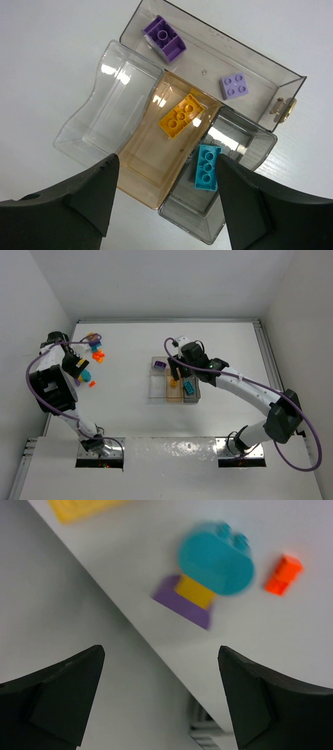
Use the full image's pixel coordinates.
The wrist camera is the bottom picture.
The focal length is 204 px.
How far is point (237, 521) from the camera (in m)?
0.16
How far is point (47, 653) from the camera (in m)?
0.25
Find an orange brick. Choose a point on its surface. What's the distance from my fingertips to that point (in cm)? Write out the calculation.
Where the fingertips would meet: at (159, 650), depth ~ 14.9 cm
Orange brick: at (283, 574), depth ~ 16.4 cm
Ahead = object depth - fingertip depth = 16.4 - 14.9 = 1.5 cm
Right of the fingertips ~ 10.0 cm
Down from the fingertips ~ -6.0 cm
Total distance = sqrt(ahead**2 + right**2 + down**2) = sqrt(1.5**2 + 10.0**2 + (-6.0)**2) = 11.8 cm
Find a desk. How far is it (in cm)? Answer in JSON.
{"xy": [270, 635], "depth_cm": 22.2}
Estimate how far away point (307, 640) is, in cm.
21.3
